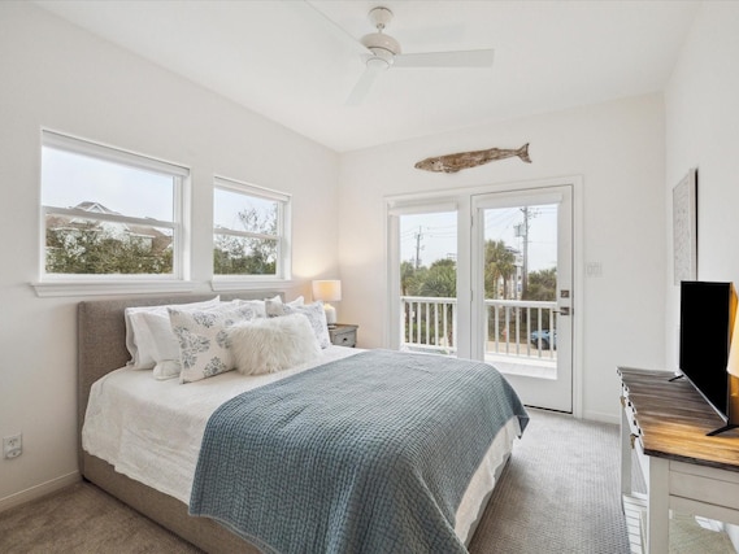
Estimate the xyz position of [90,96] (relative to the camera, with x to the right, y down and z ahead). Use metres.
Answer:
(-1.70, -1.10, 2.38)

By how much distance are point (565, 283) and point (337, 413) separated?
2.57 meters

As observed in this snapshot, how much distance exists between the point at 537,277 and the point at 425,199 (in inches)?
54.4

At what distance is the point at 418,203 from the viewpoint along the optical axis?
3986 mm

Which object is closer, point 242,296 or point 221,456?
point 221,456

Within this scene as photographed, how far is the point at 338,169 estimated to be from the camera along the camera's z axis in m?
4.51

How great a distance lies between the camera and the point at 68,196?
2370 mm

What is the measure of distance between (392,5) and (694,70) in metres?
1.76

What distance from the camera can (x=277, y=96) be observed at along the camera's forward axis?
311 centimetres

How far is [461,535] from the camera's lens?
1.43m

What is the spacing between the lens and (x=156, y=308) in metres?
2.50

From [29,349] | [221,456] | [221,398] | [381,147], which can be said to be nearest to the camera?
[221,456]

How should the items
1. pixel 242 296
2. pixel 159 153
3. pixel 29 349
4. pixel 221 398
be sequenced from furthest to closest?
pixel 242 296, pixel 159 153, pixel 29 349, pixel 221 398

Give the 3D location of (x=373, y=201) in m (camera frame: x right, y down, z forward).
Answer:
(0.05, -0.85, 4.25)

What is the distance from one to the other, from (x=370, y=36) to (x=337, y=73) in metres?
0.78

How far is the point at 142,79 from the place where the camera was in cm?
262

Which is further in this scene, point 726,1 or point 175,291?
point 175,291

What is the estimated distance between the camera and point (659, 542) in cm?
107

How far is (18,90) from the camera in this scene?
6.90 feet

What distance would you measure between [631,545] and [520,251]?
92.9 inches

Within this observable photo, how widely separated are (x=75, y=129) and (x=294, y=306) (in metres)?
1.75

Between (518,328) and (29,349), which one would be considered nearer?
(29,349)

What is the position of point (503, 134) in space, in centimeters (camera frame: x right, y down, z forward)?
(127, -135, 348)
